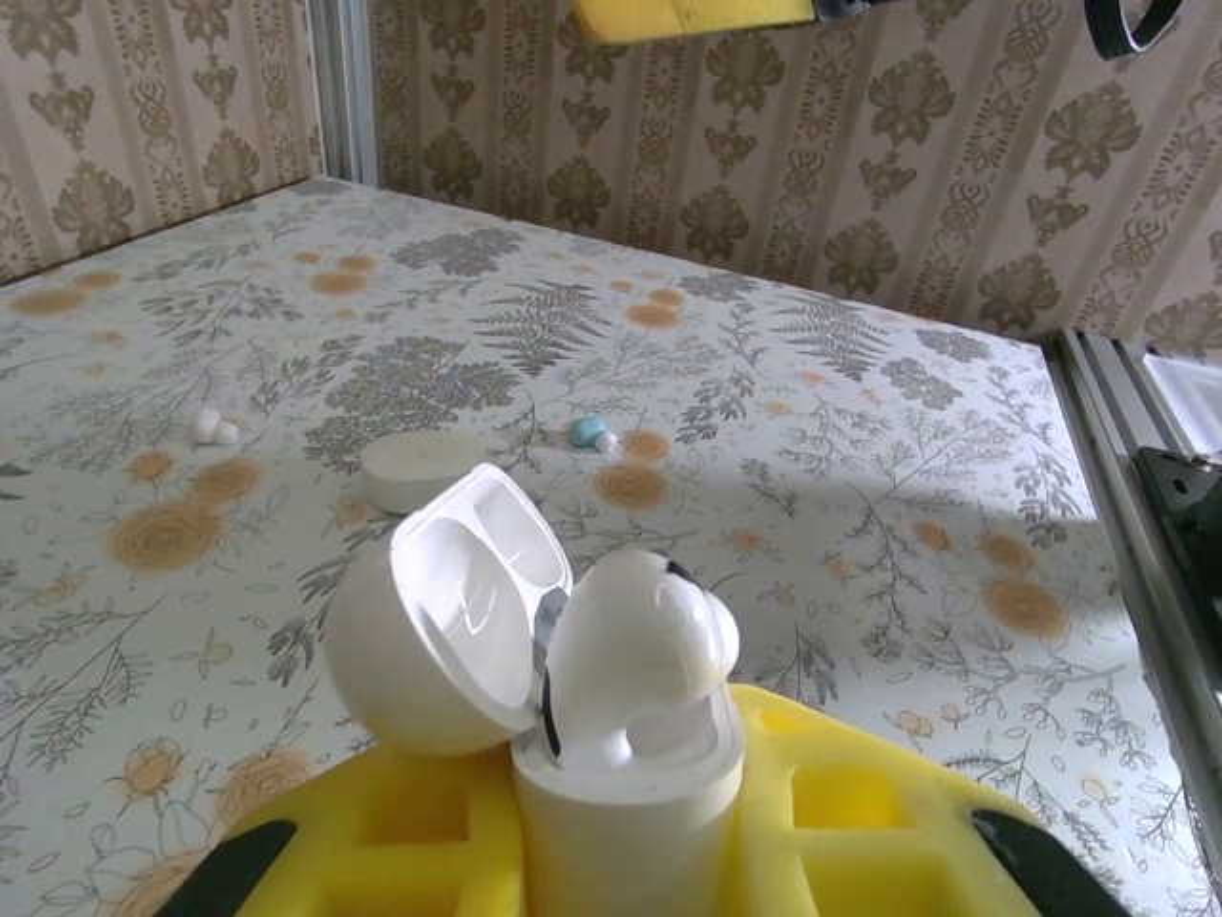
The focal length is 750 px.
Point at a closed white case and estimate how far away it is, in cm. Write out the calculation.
Position in the image: (424, 465)
Edges: (367, 493), (463, 430)
Size in the image = √((463 - 367)² + (493 - 430)²) = 115 px
Actual size ≈ 5.7 cm
Depth = focal length × actual size / size in the image = 750 × 5.7 / 115 = 37.2 cm
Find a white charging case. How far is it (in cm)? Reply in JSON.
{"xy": [631, 774], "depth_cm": 6.2}
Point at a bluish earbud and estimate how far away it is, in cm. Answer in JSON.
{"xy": [589, 432], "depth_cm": 41.8}
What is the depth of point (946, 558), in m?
0.381
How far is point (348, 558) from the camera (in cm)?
33.1
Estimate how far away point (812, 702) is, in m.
0.297
